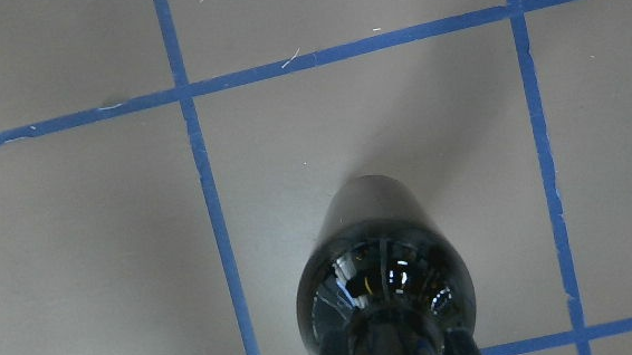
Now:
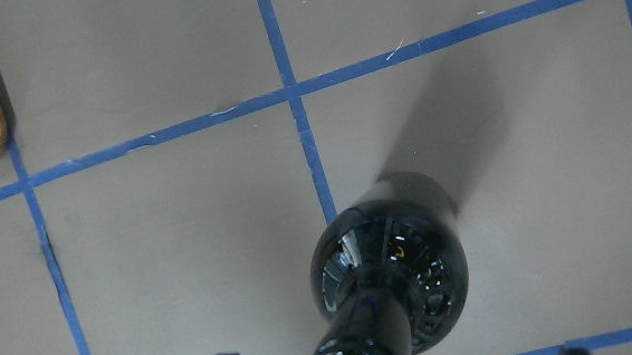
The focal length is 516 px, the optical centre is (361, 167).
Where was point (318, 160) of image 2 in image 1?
[207, 164]
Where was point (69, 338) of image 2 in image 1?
out of view
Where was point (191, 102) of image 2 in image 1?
[76, 94]
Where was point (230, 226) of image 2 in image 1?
[112, 226]
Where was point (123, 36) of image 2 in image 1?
[6, 19]
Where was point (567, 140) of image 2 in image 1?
[452, 160]
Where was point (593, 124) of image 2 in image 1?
[477, 146]
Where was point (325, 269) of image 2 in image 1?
moved
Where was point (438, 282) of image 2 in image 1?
moved
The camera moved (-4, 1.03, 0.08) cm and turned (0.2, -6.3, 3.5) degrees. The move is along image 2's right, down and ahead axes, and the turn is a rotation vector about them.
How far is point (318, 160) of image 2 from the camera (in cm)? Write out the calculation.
Same point in image 1: (207, 164)
Lens distortion: small
Without the rotation = (207, 164) rotated by (-0.2, 6.3, -3.5) degrees = (267, 173)
Shift in x = 267 − 318 = -51 px
Pixels from centre = 267 − 361 = -94 px
Depth = (focal length × move right − pixels from centre × move ahead) ÷ shift = (516 × (-4) − (-94) × 0.08) ÷ (-51) = (-2064 − (-7.52)) ÷ (-51) = -2056.48 ÷ (-51) = 40.3 cm
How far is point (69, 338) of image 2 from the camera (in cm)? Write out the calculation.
Same point in image 1: out of view, so can't triangulate
Depth by eye ≈ 45.8 cm
